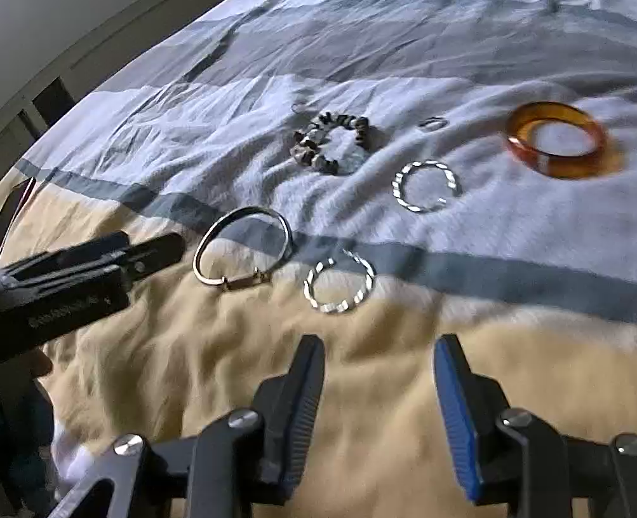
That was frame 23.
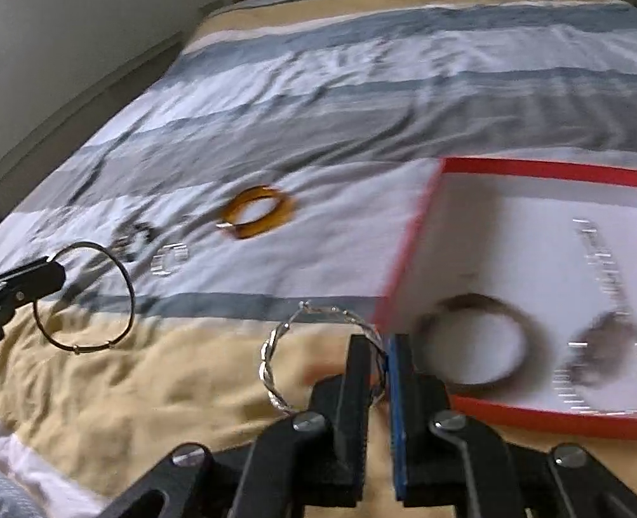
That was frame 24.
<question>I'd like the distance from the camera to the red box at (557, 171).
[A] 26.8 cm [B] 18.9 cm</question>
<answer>[A]</answer>
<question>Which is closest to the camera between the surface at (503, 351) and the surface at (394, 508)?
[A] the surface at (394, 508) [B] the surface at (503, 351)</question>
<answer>[A]</answer>
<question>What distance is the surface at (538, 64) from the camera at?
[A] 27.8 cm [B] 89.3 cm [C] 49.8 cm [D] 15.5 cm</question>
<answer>[C]</answer>
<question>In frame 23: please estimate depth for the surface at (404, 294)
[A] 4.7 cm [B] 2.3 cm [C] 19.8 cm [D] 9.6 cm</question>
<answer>[C]</answer>
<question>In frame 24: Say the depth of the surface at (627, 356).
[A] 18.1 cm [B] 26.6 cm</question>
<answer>[A]</answer>
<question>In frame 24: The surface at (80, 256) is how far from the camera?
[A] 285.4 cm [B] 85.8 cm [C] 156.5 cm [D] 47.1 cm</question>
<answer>[D]</answer>
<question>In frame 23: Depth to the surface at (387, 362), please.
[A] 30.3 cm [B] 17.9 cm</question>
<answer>[B]</answer>
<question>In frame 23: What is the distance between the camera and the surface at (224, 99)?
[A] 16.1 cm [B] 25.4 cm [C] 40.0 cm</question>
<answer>[C]</answer>
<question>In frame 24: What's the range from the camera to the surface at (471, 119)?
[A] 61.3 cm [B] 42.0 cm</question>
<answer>[B]</answer>
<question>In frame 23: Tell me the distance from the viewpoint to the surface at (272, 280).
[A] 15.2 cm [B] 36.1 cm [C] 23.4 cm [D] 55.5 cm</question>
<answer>[C]</answer>
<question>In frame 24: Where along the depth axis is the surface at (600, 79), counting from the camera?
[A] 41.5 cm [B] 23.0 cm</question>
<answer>[A]</answer>
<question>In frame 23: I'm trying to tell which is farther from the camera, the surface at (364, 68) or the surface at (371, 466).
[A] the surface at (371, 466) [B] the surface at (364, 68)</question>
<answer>[B]</answer>
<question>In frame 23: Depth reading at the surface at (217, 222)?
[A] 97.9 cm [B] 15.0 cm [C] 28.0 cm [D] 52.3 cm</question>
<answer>[C]</answer>
